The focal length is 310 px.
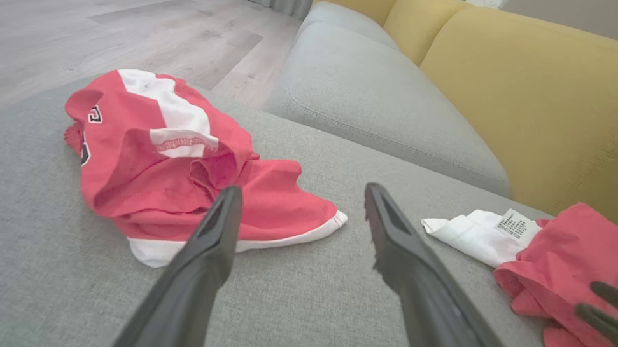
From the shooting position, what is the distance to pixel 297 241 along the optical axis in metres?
0.231

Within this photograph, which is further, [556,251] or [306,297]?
[556,251]

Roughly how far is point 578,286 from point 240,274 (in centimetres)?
26.9

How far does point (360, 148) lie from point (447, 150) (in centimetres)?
29.6

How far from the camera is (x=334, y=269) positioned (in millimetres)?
235

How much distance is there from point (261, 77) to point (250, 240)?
58.59 inches

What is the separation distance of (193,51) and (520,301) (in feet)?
5.433

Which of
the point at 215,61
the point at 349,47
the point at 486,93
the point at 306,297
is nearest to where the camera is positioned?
the point at 306,297

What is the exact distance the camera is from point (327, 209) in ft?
0.882

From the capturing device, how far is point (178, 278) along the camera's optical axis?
69 millimetres

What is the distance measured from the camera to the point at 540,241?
0.927 feet

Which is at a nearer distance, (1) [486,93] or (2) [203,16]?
(1) [486,93]

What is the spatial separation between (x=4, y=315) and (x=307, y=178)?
0.787 ft

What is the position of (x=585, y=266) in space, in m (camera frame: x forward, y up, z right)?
(0.258, -0.078, 0.232)

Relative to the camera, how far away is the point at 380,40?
164.6 centimetres

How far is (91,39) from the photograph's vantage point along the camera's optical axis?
1251 mm

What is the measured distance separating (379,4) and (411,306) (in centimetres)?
287.8

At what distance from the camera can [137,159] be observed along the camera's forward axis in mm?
197

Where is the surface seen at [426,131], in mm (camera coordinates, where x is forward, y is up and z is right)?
(667, 90, 251)

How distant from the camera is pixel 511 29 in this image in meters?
0.968

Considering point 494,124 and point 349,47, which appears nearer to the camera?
point 494,124

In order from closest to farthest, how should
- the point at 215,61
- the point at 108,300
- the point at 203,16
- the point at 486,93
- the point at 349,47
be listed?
1. the point at 108,300
2. the point at 486,93
3. the point at 349,47
4. the point at 215,61
5. the point at 203,16

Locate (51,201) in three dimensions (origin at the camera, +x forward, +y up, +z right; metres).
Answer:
(0.203, -0.019, -0.176)
